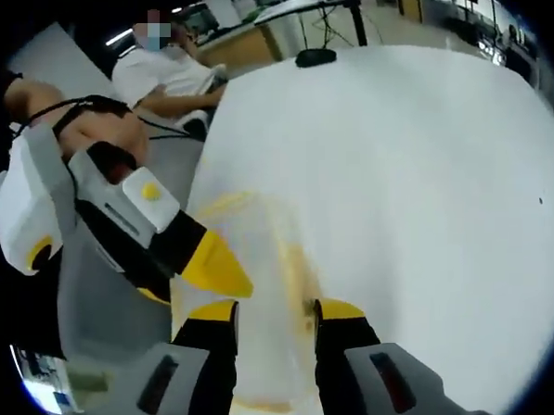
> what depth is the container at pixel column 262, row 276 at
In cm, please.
20.9
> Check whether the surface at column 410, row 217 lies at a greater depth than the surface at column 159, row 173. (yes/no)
no
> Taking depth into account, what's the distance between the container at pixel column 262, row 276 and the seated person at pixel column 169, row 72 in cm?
92.9
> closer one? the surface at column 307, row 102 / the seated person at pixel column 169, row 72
surface at column 307, row 102
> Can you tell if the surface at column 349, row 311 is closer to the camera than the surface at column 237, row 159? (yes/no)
yes
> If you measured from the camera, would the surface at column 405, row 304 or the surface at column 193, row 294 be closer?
surface at column 405, row 304
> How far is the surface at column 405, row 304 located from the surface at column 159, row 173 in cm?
39.5
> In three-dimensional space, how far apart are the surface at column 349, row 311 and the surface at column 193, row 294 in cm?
21.9
